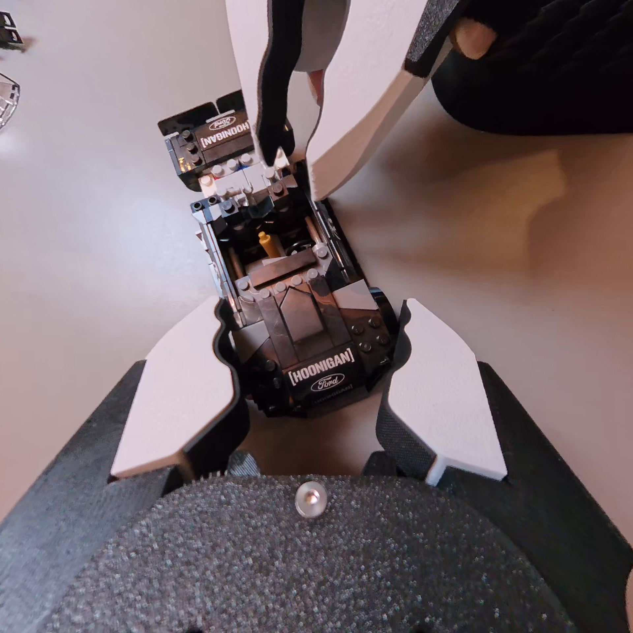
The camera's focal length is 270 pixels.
Input: does point (141, 462) exceed 2 cm in distance from the camera
Answer yes or no.
Output: Yes
Input: Is point (313, 324) further back in the scene than point (227, 87)? Answer yes or no.
Output: No
Input: Tell me the distance from the camera to point (298, 306). I need it in centimeters. Just the number.
Output: 11.5
Input: How far back from the lens is point (258, 308), in centimeters? Just the number.
Output: 11.9
Input: Camera-to-point (121, 23) range, in centimeters? Just the number.
Output: 19.8
Input: How far does point (584, 279) lie from the point of view of this shot, in centimeters? Just the number.
Output: 14.1
Input: Distance between point (227, 87) and point (121, 23) please
I need it in centimeters. Just the number.
Output: 10.7
